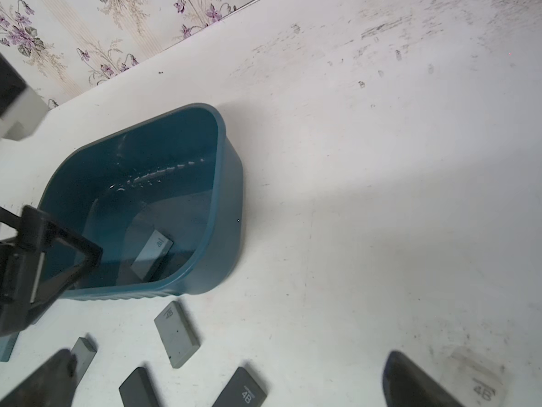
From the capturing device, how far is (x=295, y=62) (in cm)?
35.4

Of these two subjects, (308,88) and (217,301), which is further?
(308,88)

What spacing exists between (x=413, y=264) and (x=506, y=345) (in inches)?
2.25

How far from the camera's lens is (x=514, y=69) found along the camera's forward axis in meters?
0.258

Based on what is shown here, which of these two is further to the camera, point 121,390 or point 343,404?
point 121,390

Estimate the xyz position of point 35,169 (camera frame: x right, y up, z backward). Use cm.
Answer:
(-43.6, 5.8, -50.6)

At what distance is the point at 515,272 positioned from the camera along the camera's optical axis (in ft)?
0.671

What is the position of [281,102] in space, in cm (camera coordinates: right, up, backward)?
(0.9, 10.2, -33.5)

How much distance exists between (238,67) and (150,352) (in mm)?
322

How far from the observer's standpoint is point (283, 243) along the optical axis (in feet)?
0.866

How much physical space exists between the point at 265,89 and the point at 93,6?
36.4cm

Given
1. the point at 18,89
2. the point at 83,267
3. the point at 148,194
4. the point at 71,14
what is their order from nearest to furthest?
1. the point at 18,89
2. the point at 83,267
3. the point at 148,194
4. the point at 71,14

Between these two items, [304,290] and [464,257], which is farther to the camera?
[304,290]

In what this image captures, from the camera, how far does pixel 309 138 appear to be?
0.301 metres

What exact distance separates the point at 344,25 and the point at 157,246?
0.298m

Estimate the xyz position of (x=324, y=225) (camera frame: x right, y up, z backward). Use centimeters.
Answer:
(4.0, -1.6, -25.8)

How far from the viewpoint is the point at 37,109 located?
194 millimetres

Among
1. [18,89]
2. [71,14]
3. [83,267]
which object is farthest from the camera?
[71,14]

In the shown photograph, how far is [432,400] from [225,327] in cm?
19.3

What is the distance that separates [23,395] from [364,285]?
0.667 ft

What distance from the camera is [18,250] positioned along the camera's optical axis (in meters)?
0.166

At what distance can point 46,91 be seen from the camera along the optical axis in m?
0.587

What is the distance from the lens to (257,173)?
0.307 m
